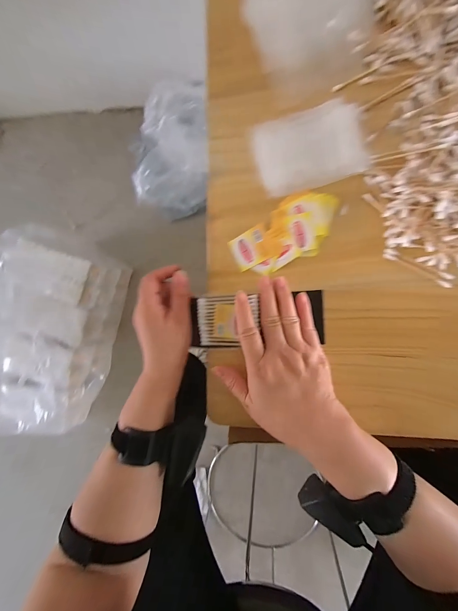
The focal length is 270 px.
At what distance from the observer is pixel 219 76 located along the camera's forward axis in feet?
1.043

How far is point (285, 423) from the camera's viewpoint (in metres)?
0.260

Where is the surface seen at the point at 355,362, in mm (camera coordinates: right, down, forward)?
(164, 73, 349)

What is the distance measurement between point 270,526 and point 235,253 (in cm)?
87.1

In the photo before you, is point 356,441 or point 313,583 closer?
point 356,441

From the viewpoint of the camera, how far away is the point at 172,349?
0.297 m

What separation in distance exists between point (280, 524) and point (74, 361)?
770 millimetres

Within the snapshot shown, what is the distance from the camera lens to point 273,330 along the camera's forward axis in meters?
0.284

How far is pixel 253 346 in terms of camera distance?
10.98 inches

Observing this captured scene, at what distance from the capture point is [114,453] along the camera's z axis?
11.36 inches

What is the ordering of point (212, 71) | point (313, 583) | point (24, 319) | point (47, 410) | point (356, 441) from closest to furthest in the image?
point (356, 441)
point (212, 71)
point (47, 410)
point (24, 319)
point (313, 583)

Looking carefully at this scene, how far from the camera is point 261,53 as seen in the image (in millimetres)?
303

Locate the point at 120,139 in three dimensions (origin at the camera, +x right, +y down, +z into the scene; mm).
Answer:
(-373, -574, 928)

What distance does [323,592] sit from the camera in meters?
0.766

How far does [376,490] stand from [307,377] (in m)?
0.111

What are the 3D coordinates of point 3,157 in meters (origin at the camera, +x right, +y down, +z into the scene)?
(-0.862, -0.563, 1.028)

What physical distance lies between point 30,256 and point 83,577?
62.2 centimetres

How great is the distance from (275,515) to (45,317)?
0.878m

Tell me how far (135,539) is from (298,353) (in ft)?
0.844

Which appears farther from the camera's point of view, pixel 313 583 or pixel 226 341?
pixel 313 583

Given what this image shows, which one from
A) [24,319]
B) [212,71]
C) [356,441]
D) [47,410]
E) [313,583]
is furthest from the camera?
[313,583]

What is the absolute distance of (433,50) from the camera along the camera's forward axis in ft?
0.903

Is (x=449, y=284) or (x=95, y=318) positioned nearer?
(x=449, y=284)
